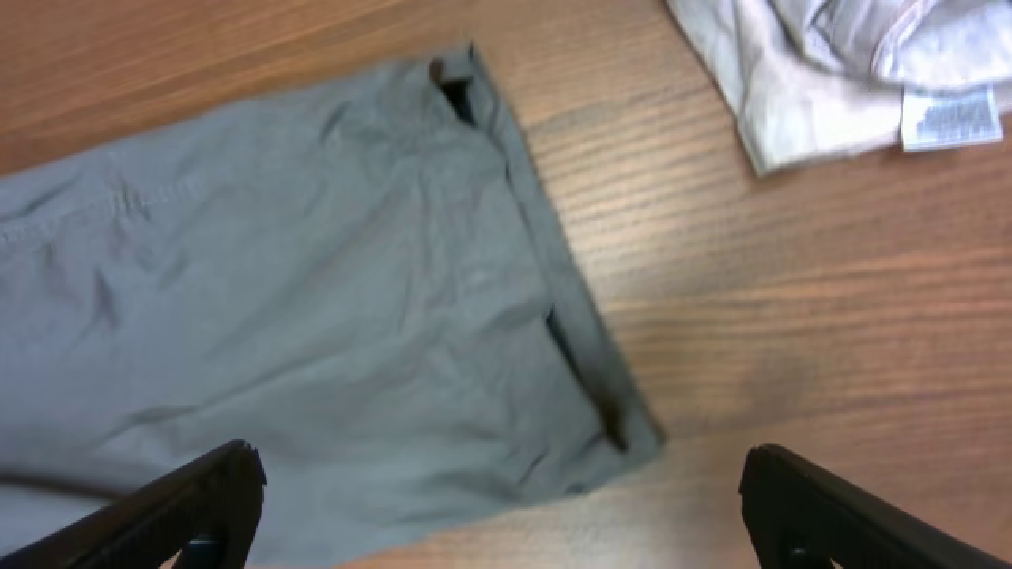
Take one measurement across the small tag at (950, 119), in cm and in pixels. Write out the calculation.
True size ~ 2.5 cm
Edges: (949, 94), (952, 146)
Size in the image = sqrt((952 - 949)**2 + (146 - 94)**2) = 52 px
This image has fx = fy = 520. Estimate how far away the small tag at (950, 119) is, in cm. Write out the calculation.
Distance = focal length * true size / size in the image = 520 * 2.5 / 52 = 25.0 cm
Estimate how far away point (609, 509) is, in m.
0.305
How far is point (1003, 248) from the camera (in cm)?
26.1
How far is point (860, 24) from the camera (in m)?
0.222
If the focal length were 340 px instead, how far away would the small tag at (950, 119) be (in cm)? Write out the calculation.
Distance = focal length * true size / size in the image = 340 * 2.5 / 52 = 16.3 cm
